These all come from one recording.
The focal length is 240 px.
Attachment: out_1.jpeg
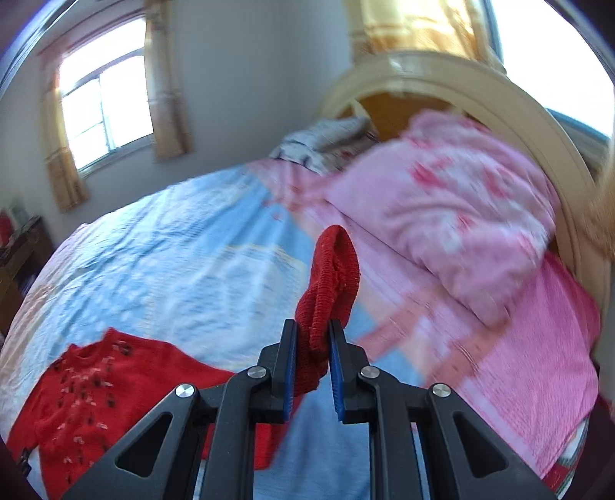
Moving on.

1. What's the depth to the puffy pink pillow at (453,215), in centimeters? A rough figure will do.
37
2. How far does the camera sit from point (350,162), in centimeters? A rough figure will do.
95
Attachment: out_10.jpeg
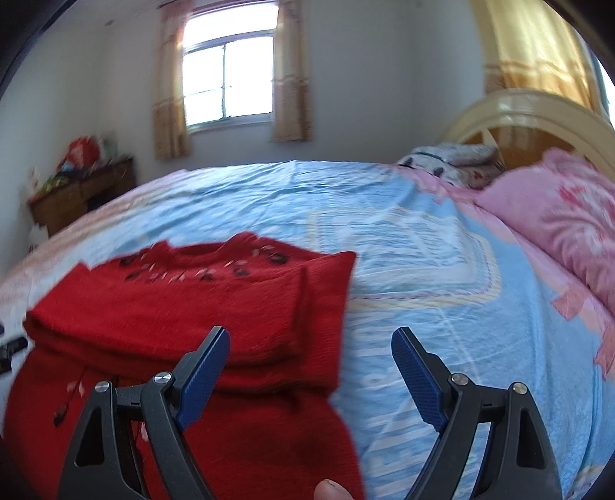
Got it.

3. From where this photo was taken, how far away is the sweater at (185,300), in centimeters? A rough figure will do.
20
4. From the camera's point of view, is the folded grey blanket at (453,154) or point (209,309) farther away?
folded grey blanket at (453,154)
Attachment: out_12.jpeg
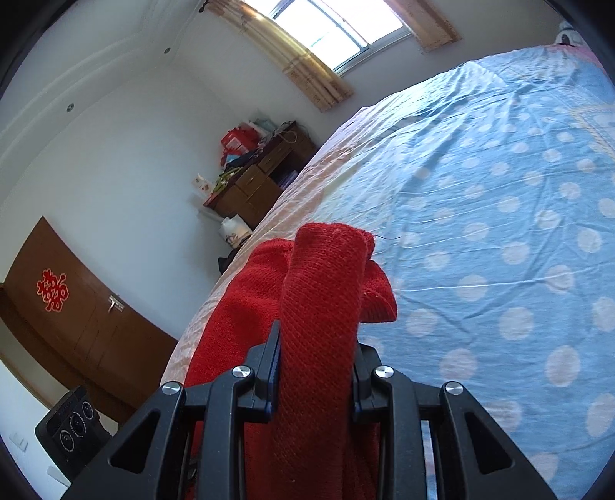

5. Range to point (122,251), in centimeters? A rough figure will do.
148
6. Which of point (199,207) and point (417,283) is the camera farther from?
point (199,207)
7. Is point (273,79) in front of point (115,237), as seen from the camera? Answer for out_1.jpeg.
no
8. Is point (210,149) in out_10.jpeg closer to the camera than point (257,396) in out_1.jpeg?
no
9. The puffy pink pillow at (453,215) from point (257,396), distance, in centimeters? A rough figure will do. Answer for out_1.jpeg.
44
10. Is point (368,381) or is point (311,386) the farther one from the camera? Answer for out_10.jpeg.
point (368,381)
